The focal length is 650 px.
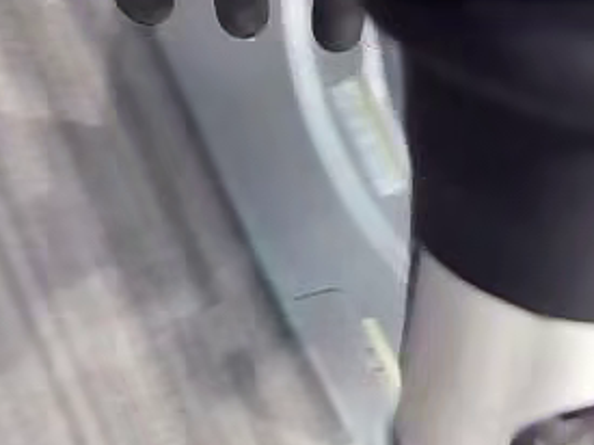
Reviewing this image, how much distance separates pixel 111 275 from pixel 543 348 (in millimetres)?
551

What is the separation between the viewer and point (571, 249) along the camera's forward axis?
6.7 cm

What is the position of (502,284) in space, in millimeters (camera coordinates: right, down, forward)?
(23, 7, 73)

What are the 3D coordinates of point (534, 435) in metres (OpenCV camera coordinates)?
(0.034, 0.030, 0.094)

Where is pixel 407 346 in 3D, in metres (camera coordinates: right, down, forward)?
(0.016, 0.018, 0.094)

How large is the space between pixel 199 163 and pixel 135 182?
66 mm

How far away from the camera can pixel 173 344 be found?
611mm

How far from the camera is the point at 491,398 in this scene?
0.292 feet

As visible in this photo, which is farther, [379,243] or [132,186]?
[132,186]

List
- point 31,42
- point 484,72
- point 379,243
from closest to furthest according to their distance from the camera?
point 484,72 → point 379,243 → point 31,42

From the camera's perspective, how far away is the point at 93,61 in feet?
2.05

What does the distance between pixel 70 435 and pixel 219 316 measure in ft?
0.52

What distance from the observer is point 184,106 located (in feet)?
2.13

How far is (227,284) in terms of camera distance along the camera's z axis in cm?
64.7

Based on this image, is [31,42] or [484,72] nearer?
[484,72]

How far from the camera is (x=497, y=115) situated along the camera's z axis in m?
0.06

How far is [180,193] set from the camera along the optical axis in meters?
0.64

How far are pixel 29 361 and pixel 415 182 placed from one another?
536 millimetres

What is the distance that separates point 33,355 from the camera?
0.55 m

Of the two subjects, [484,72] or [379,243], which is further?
[379,243]

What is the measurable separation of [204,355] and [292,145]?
0.810 feet

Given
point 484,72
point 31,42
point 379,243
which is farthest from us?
point 31,42

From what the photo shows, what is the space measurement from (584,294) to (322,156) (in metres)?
0.39
